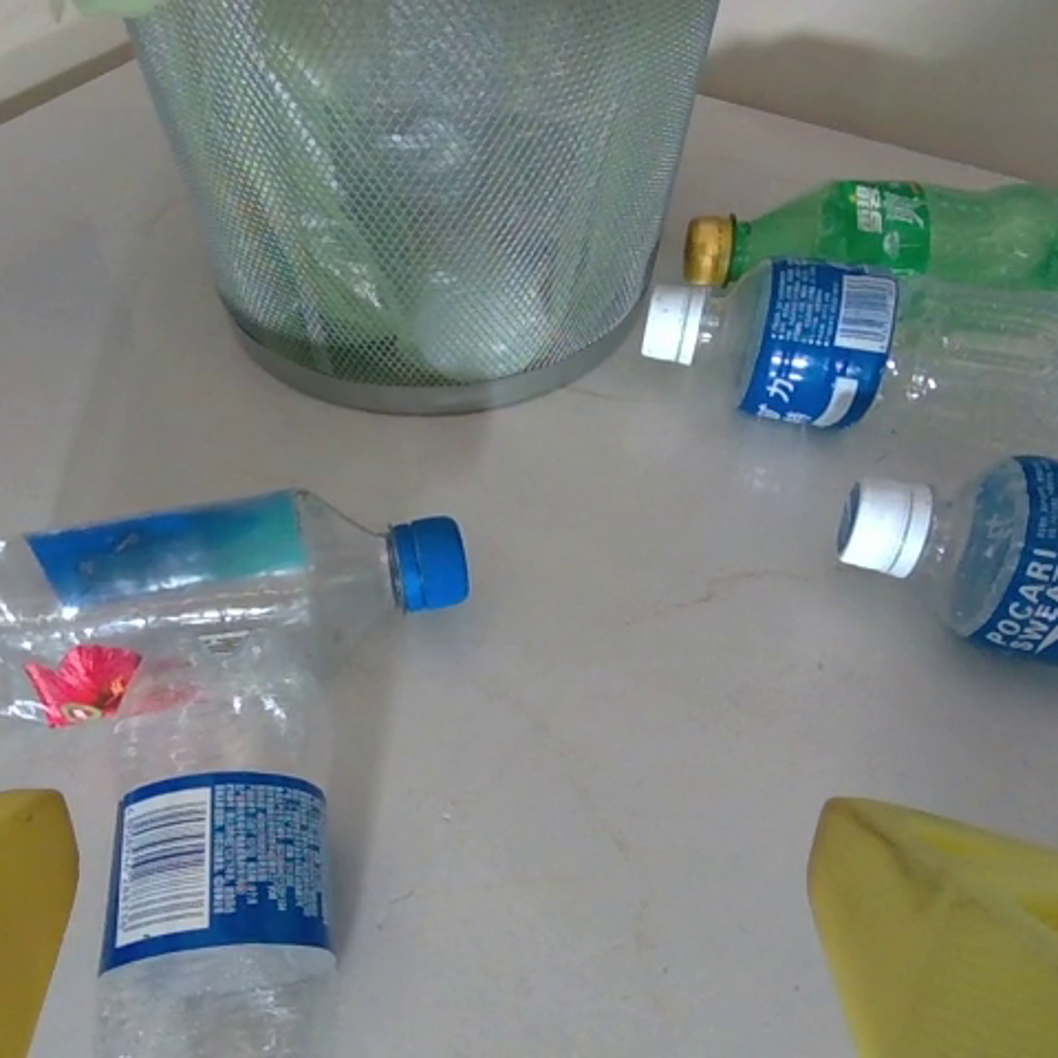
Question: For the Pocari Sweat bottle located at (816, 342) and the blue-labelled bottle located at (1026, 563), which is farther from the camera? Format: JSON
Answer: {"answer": "Pocari Sweat bottle"}

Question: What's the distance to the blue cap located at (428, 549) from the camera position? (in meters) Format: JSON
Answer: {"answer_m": 0.279}

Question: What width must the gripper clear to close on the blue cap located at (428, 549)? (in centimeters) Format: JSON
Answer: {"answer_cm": 2.1}

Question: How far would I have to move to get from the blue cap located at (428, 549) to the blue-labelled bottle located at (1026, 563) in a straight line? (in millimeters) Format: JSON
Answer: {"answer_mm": 176}

